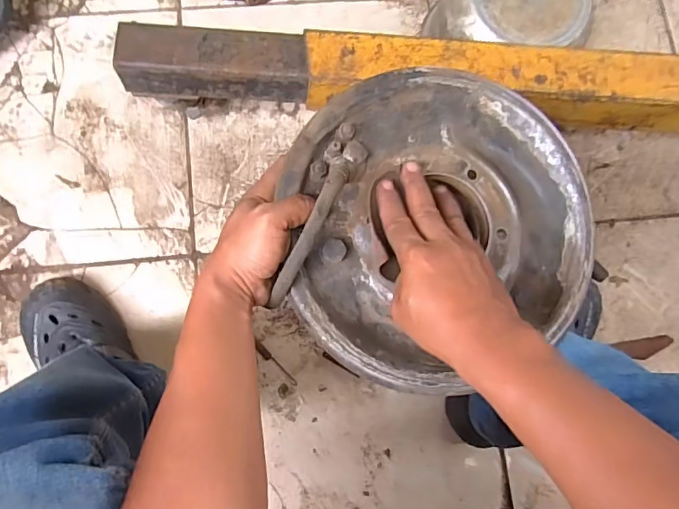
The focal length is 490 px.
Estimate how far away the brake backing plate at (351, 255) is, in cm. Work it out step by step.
Edges: (441, 69), (441, 397)
Actual span ≈ 26.6 cm
Span in pixels = 397 - 69 = 328 px
Depth = focal length · actual span / span in pixels = 490 · 26.6 / 328 = 39.7 cm
